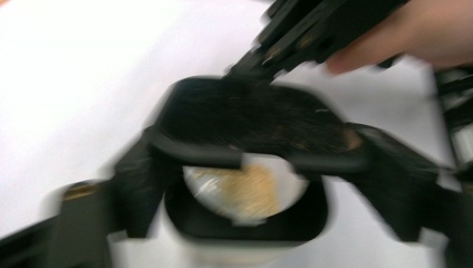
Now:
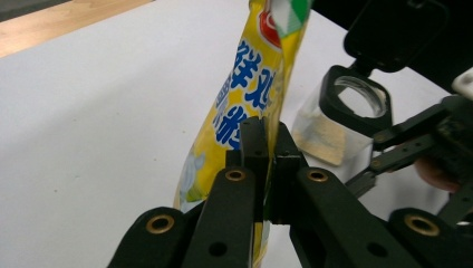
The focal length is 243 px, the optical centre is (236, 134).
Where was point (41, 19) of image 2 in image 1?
out of view
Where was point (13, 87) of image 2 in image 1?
out of view
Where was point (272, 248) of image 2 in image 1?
out of view
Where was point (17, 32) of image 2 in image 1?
out of view
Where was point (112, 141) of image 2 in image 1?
out of view
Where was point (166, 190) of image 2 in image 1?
out of view
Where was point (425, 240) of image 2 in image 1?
on the gripper
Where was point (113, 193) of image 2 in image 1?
out of view
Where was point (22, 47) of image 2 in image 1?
out of view
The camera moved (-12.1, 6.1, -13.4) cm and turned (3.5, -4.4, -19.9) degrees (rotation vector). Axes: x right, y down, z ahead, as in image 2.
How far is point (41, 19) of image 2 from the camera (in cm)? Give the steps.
Match in image 1: out of view, so can't triangulate
Depth ≈ 32.6 cm
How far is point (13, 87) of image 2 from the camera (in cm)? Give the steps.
Match in image 1: out of view, so can't triangulate
Depth ≈ 24.2 cm
